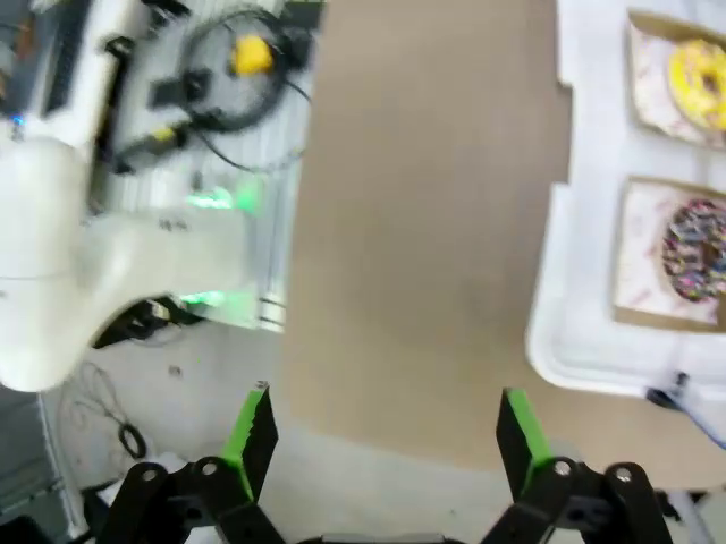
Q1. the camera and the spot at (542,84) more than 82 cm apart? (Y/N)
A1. N

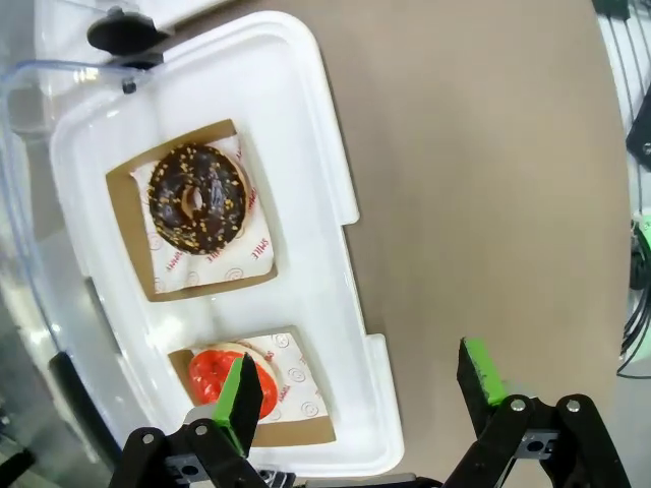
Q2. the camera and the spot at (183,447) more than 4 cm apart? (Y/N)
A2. Y

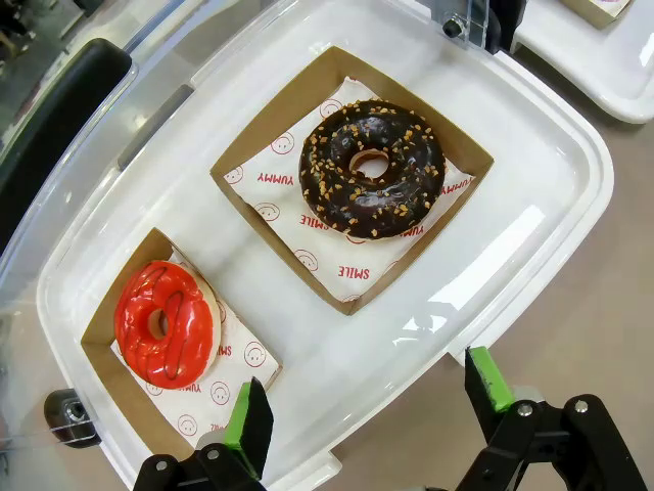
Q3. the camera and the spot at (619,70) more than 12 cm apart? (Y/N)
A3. Y

